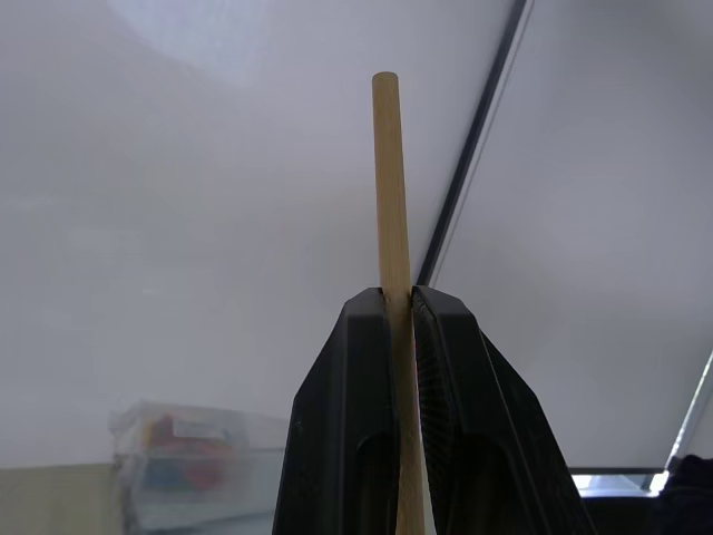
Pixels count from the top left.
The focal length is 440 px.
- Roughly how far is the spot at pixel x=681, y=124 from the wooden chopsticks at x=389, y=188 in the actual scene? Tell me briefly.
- 98.9 centimetres or so.
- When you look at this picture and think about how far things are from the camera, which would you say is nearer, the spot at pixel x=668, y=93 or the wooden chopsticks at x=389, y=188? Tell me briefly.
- The wooden chopsticks at x=389, y=188 sits closer.
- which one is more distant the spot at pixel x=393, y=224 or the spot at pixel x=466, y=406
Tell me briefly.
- The spot at pixel x=393, y=224 is the more distant one.
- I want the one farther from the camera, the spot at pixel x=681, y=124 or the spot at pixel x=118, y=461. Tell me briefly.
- The spot at pixel x=681, y=124 is farther.
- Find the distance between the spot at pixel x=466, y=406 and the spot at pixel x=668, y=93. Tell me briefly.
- It's about 100.9 centimetres.
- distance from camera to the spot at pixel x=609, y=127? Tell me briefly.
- Around 80.0 centimetres.
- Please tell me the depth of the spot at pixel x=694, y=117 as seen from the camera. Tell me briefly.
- Maybe 84.3 centimetres.
